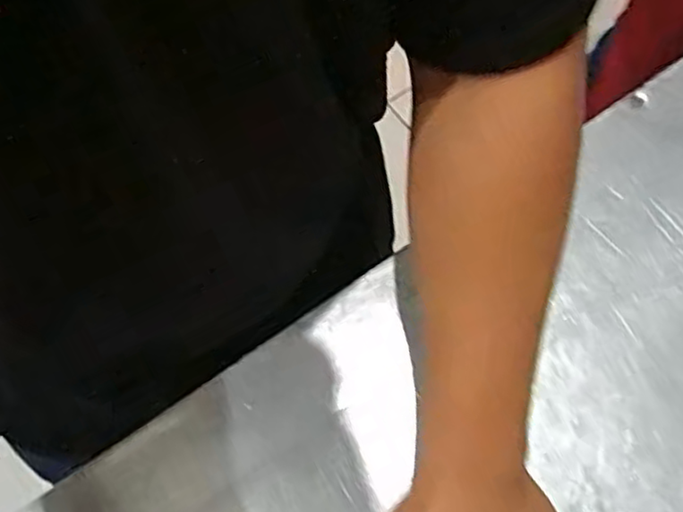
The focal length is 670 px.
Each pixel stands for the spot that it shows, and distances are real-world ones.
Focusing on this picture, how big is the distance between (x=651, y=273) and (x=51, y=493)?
0.39 metres

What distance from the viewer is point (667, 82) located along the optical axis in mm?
477

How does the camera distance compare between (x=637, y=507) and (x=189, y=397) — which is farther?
(x=189, y=397)

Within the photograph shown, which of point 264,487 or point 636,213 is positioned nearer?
point 264,487

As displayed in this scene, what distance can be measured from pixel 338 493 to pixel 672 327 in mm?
231

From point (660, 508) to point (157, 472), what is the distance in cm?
29.2

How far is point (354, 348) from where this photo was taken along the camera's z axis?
423 mm

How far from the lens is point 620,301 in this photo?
41.9 cm

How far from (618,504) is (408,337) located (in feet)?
0.51

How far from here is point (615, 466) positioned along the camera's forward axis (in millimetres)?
382

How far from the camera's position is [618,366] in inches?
15.89

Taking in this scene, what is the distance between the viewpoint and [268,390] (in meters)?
0.41

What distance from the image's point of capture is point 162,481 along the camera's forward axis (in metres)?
0.40

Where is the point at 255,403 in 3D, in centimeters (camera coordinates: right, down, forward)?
(-5.1, 8.9, 41.2)

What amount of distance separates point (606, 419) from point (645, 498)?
0.156 feet

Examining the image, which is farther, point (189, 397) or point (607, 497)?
point (189, 397)

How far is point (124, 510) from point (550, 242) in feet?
0.93

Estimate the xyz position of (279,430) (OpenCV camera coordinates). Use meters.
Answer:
(-0.036, 0.105, 0.407)

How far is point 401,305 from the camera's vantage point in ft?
1.39

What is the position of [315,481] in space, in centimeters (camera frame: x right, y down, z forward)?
(-1.5, 13.2, 39.5)

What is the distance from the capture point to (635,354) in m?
0.41
